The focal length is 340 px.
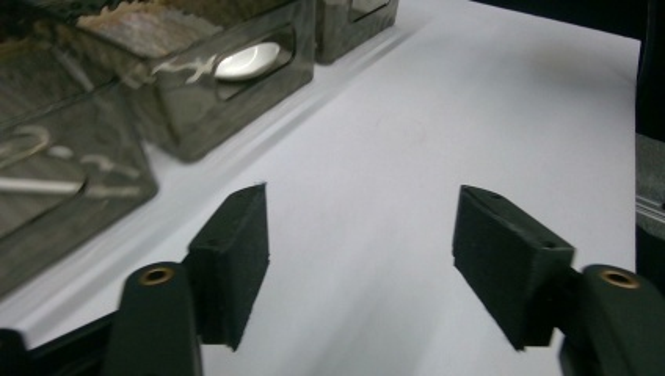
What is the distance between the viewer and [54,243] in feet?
0.56

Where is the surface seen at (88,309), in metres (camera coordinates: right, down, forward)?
(-0.118, 0.059, 0.163)

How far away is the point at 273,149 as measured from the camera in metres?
0.25

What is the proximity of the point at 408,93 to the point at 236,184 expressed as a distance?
17.9cm

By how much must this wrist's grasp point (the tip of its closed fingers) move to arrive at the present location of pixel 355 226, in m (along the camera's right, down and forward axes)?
(0.004, 0.016, 0.094)

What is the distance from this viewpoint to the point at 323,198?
0.22 meters

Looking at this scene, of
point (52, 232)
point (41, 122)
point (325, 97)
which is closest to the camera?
point (41, 122)

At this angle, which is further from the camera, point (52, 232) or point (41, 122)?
point (52, 232)

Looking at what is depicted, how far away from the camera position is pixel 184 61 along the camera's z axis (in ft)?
0.62

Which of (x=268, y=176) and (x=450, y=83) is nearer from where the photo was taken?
(x=268, y=176)

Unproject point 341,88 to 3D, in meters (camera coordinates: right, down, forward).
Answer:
(0.008, -0.090, 0.308)

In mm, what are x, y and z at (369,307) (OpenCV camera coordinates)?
(19, 61, 174)

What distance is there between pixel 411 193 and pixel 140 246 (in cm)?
16.7

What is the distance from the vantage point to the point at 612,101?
324 mm

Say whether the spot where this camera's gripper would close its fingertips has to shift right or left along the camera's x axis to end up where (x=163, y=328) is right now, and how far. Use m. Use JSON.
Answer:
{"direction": "left", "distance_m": 0.036}

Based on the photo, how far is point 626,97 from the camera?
13.00 inches

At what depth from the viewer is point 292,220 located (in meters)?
0.21

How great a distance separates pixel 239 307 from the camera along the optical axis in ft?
0.24

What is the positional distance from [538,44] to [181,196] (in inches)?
16.76

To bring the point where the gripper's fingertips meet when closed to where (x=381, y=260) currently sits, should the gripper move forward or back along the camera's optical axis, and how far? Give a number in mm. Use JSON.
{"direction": "forward", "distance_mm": 79}

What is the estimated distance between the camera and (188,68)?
19.3 cm

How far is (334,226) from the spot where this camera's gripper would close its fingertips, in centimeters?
9.4

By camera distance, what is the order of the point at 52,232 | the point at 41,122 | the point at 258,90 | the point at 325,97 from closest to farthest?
the point at 41,122
the point at 52,232
the point at 258,90
the point at 325,97

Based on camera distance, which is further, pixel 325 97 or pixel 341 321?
pixel 325 97

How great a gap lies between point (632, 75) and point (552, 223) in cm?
26.8

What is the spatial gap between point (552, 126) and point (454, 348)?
225 mm

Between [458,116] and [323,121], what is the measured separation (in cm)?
11.7
